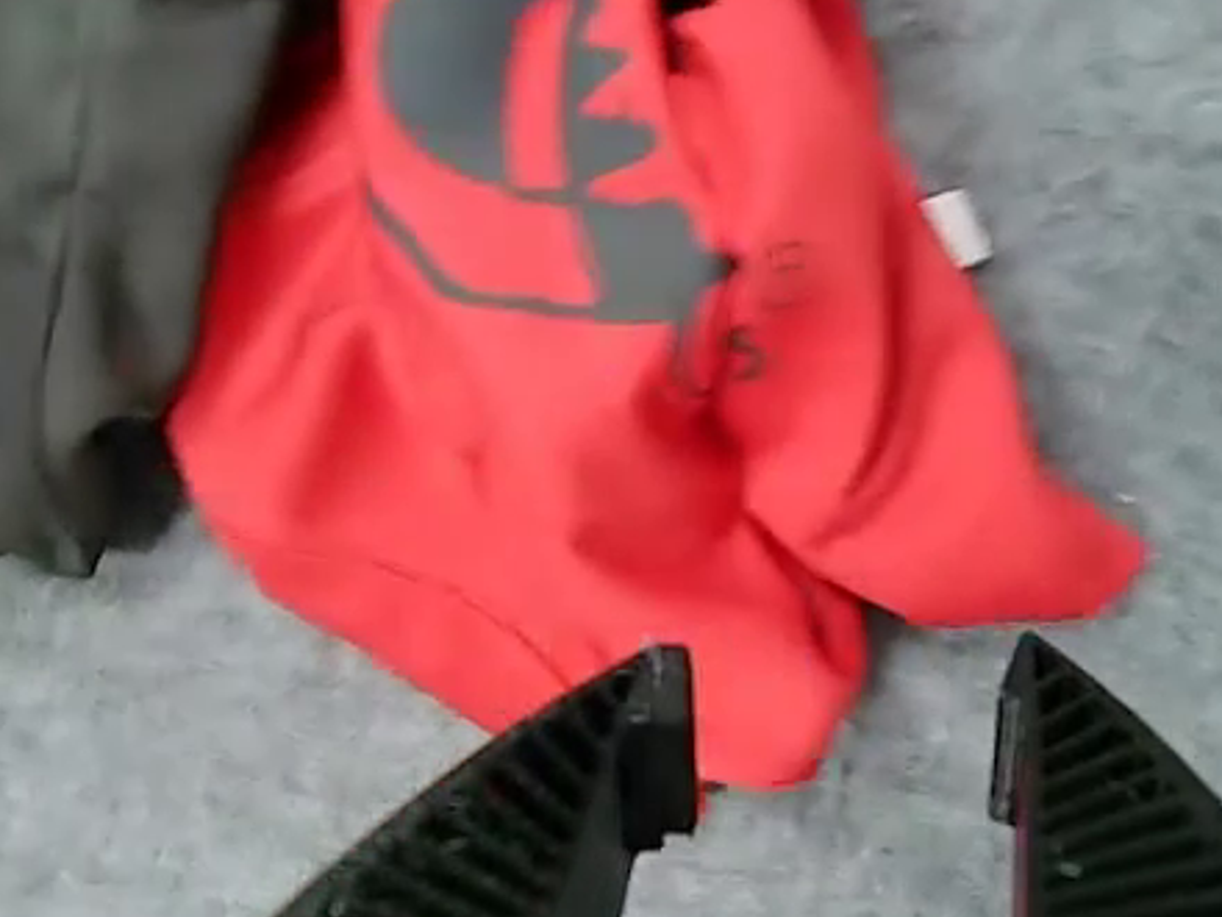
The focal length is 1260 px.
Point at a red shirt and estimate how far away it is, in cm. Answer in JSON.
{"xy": [601, 354], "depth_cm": 19.7}
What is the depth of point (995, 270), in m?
0.245
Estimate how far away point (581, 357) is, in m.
0.197
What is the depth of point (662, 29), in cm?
20.1
